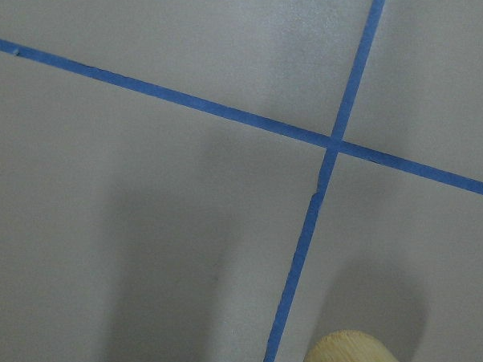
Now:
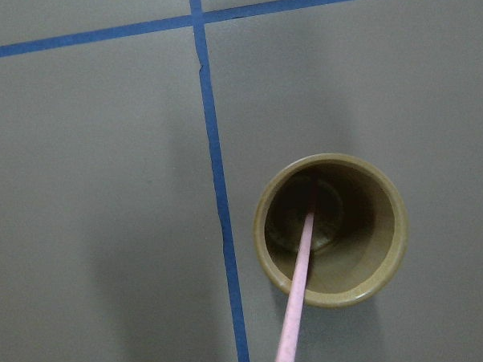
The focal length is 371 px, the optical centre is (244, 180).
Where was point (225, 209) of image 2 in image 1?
[276, 339]
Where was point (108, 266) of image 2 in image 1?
[138, 341]
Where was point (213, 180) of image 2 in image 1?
[277, 306]
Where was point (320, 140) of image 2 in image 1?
[398, 317]
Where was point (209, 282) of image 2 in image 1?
out of view
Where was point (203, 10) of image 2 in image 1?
[343, 138]
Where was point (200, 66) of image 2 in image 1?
[316, 191]
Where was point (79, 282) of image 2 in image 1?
[102, 343]
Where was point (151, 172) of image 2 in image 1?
[220, 271]
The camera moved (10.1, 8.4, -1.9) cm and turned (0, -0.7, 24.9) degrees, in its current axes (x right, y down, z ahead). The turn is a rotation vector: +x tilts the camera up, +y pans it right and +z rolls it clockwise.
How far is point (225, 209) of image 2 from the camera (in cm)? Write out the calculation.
In image 1: (276, 339)
Lens distortion: small
With the camera's turn undone = (276, 339) rotated by (0, 0.7, -24.9) degrees = (345, 310)
Disparity in x = 345 − 225 = 120 px
Pixels from centre = 345 − 244 = 101 px
Depth = (focal length × move right − pixels from centre × move ahead) / disparity = (371 × 10.1 − 101 × (-1.9)) / 120 = (3747.1 − (-191.9)) / 120 = 3939 / 120 = 32.8 cm
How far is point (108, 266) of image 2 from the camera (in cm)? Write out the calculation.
In image 1: (138, 341)
Lens distortion: small
With the camera's turn undone = (138, 341) rotated by (0, 0.7, -24.9) degrees = (220, 369)
Disparity in x = 220 − 108 = 112 px
Pixels from centre = 220 − 244 = -24 px
Depth = (focal length × move right − pixels from centre × move ahead) / disparity = (371 × 10.1 − (-24) × (-1.9)) / 112 = (3747.1 − 45.6) / 112 = 3701.5 / 112 = 33.0 cm
